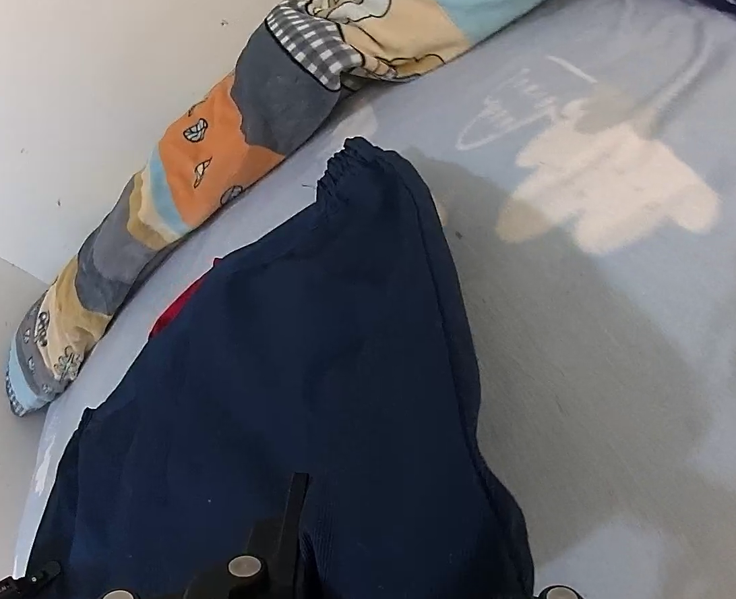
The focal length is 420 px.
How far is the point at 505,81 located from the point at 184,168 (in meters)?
0.417

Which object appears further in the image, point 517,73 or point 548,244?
point 517,73

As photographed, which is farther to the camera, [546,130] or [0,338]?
[0,338]

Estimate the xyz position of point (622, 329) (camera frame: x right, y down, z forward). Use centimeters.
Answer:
(10.6, 0.7, 14.9)

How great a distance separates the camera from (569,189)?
204mm

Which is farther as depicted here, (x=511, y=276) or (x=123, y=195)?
(x=123, y=195)

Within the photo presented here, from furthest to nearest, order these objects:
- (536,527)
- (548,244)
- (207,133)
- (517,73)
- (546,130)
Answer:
(207,133), (517,73), (546,130), (548,244), (536,527)

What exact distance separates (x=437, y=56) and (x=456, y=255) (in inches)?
10.72

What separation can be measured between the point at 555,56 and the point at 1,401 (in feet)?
4.677

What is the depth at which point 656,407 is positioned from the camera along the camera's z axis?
0.408ft

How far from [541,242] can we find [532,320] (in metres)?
0.045

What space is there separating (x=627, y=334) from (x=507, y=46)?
1.060 ft

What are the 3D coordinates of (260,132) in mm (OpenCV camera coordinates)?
(-119, -199, 447)

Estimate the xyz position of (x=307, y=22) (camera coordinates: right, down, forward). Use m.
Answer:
(-0.056, -0.306, 0.375)

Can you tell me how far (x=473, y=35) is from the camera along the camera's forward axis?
347 mm

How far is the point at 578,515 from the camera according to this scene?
121 mm

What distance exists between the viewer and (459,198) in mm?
255

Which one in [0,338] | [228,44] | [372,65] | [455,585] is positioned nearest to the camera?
[455,585]

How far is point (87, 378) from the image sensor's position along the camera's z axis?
67.0 centimetres

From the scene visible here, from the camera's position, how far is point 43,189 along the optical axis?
3.079 feet

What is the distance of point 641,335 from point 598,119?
0.154 metres

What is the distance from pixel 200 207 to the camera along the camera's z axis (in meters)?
0.526

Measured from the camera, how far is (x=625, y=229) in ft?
0.561
